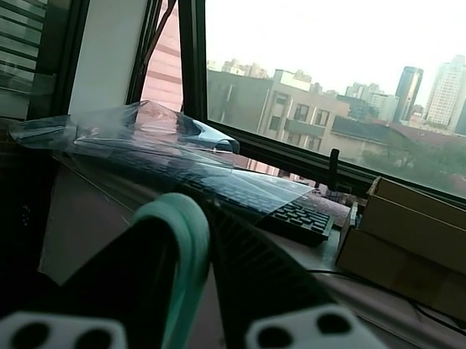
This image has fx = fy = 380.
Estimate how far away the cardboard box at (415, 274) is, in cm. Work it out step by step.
True size ≈ 4.6 cm
Edges: (406, 296), (423, 258)
Size in the image = √((423 − 406)² + (296 − 258)²) = 42 px
Depth = focal length × true size / size in the image = 380 × 4.6 / 42 = 41.6 cm
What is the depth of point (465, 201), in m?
0.71
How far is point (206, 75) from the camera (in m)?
0.95
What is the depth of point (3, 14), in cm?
65.7
